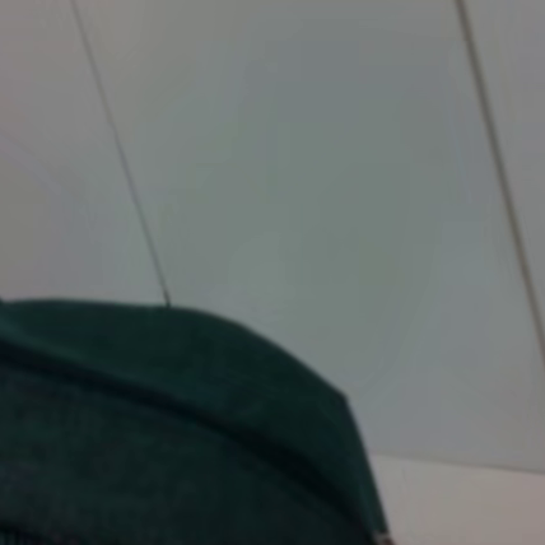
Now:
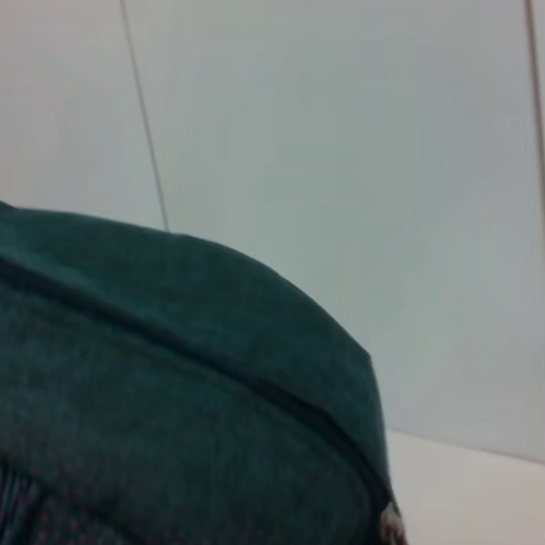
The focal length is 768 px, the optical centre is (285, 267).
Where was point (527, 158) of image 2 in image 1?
[498, 184]
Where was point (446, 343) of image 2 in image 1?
[443, 365]
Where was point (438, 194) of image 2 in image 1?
[420, 224]
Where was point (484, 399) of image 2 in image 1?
[485, 416]
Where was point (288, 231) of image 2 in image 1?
[283, 271]
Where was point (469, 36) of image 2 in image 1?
[432, 76]
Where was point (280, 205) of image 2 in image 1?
[273, 248]
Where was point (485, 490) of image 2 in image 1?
[495, 505]
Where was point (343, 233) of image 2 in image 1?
[335, 269]
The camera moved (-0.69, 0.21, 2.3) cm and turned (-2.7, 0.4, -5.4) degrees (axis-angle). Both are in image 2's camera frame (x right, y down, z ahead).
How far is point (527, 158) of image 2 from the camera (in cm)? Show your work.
Match in image 1: (498, 184)
Lens distortion: small
With the camera's turn undone = (498, 184) rotated by (2.7, -0.4, 5.4) degrees = (502, 168)
Shift in x = 502 - 527 = -25 px
Pixels from centre = 502 - 285 = 217 px
Depth = (focal length * move right - pixels from centre * move ahead) / shift = (768 * (-0.69) - 217 * 2.3) / (-25) = (-529.92 - 499.1) / (-25) = -1029.02 / (-25) = 41.2 cm
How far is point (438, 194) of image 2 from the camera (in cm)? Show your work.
Match in image 1: (420, 224)
Lens distortion: small
With the camera's turn undone = (420, 224) rotated by (2.7, -0.4, 5.4) degrees = (420, 200)
Shift in x = 420 - 438 = -18 px
Pixels from centre = 420 - 285 = 135 px
Depth = (focal length * move right - pixels from centre * move ahead) / shift = (768 * (-0.69) - 135 * 2.3) / (-18) = (-529.92 - 310.5) / (-18) = -840.42 / (-18) = 46.7 cm
